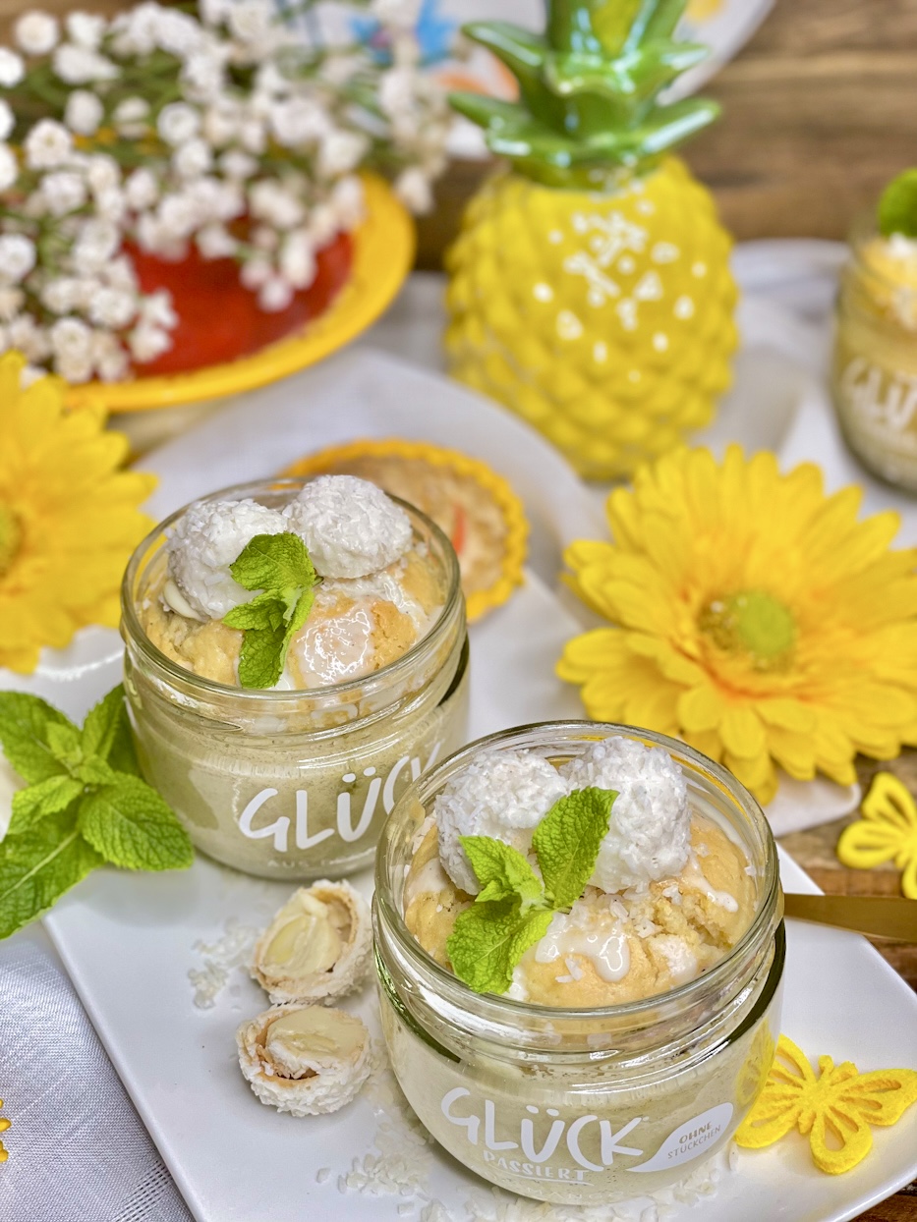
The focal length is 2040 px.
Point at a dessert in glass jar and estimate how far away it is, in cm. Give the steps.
Location: (580, 957)
Edge pixels: (565, 722), (591, 1202)
Span in the image = √((591 − 565)² + (1202 − 722)²) = 481 px
Physical span ≈ 9.8 cm
Distance = focal length × physical span / span in the image = 2040 × 9.8 / 481 = 41.6 cm
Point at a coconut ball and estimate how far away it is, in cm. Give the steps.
Location: (636, 811)
Edge pixels: (617, 736), (653, 881)
Span in the image = √((653 − 617)² + (881 − 736)²) = 149 px
Physical span ≈ 3.1 cm
Distance = focal length × physical span / span in the image = 2040 × 3.1 / 149 = 42.4 cm
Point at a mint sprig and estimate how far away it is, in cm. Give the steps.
Location: (522, 889)
Edge pixels: (459, 976), (601, 791)
Span in the image = √((601 − 459)² + (976 − 791)²) = 233 px
Physical span ≈ 4.7 cm
Distance = focal length × physical span / span in the image = 2040 × 4.7 / 233 = 41.2 cm
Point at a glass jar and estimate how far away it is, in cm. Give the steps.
Location: (584, 1058)
Edge pixels: (470, 1168), (756, 805)
Span in the image = √((756 − 470)² + (1168 − 805)²) = 462 px
Physical span ≈ 9.3 cm
Distance = focal length × physical span / span in the image = 2040 × 9.3 / 462 = 41.1 cm
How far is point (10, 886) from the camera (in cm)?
48.5
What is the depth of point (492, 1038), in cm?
40.2
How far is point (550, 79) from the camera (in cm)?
60.8
